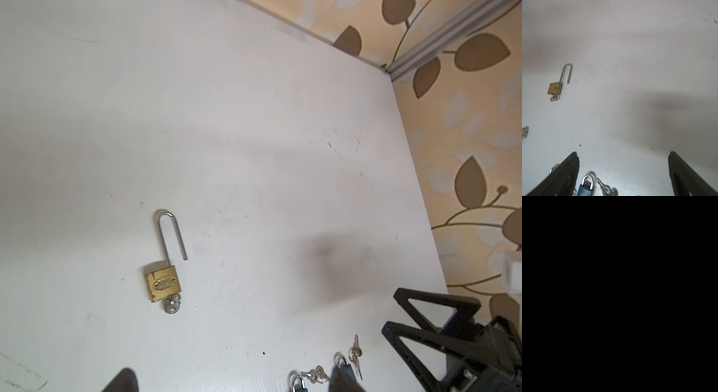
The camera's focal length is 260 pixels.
Question: 7.7 inches forward along the gripper axis — would that still leave it short of the key seen at [171, 314]? Format: JSON
Answer: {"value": false}

Question: What lateral offset separates the key seen at [171, 314] from the gripper's fingertips, in inches? Format: JSON Positive means right.
Answer: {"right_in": -2.4}

